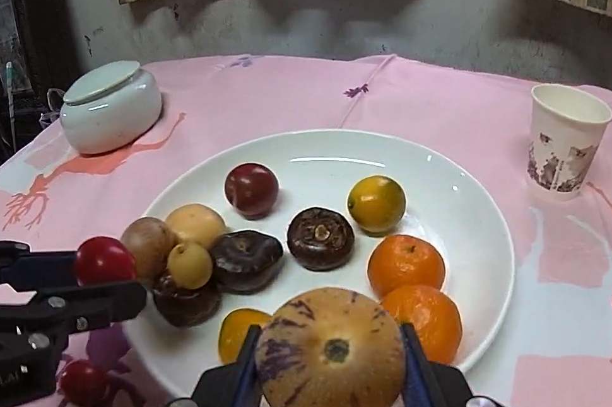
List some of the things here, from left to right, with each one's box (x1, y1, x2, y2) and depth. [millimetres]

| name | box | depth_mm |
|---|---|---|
| white plate | [126, 130, 515, 396] | 277 |
| dark brown water chestnut | [153, 272, 222, 328] | 214 |
| small yellow fruit | [167, 242, 213, 290] | 206 |
| dark brown water chestnut | [211, 230, 284, 294] | 232 |
| small yellow fruit | [218, 308, 271, 364] | 187 |
| dark brown water chestnut | [287, 207, 355, 272] | 246 |
| small yellow fruit | [348, 176, 406, 234] | 255 |

